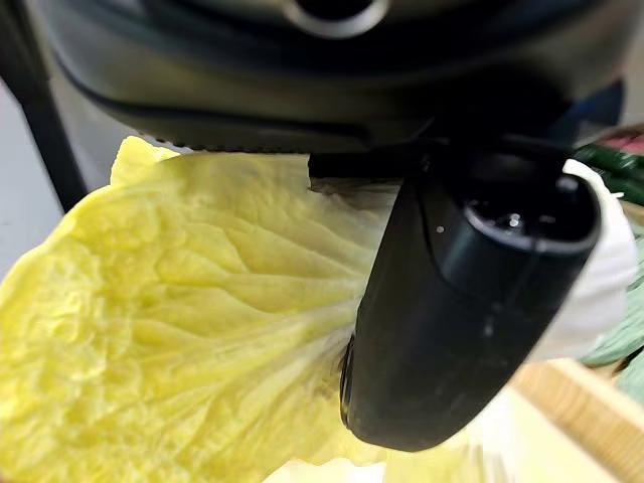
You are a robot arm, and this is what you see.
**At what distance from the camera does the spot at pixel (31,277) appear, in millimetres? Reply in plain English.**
Maybe 90 mm.

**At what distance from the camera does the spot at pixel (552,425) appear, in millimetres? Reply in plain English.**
Maybe 235 mm.

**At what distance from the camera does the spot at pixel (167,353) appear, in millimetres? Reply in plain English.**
Maybe 96 mm.

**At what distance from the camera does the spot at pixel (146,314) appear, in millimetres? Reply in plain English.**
Maybe 95 mm.

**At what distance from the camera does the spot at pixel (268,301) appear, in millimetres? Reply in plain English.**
Maybe 97 mm.

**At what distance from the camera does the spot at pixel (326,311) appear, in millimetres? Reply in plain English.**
Maybe 96 mm.

